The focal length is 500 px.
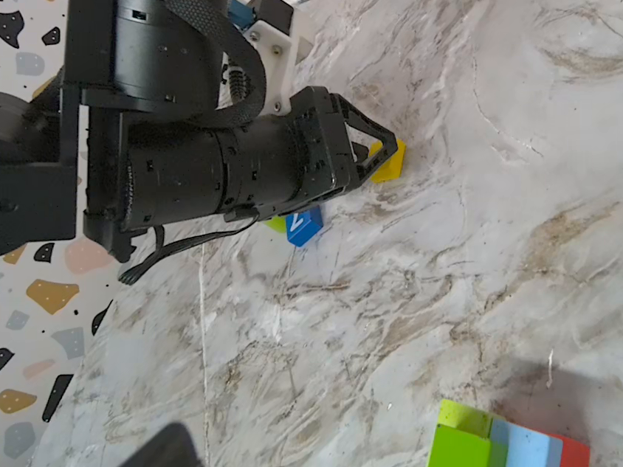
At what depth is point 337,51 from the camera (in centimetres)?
58.5

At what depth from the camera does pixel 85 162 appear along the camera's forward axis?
306mm

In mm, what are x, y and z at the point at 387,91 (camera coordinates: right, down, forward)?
(75, -129, 471)

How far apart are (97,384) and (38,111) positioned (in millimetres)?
437

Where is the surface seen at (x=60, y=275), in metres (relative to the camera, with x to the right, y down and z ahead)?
(-0.317, 0.044, 0.786)

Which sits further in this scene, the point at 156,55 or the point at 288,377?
the point at 288,377

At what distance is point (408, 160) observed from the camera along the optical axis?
0.41 metres

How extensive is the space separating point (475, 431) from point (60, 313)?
687 millimetres

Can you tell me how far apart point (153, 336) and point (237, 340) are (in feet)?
0.53

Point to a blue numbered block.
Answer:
[303, 226]

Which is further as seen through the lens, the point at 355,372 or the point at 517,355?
the point at 355,372

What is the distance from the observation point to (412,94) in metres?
0.44

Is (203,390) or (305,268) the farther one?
(203,390)

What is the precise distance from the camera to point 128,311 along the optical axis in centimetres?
69.4

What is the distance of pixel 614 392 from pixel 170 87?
0.26 meters

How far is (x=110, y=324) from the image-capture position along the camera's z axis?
0.72m

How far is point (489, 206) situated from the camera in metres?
0.32

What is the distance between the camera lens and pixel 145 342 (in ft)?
2.04
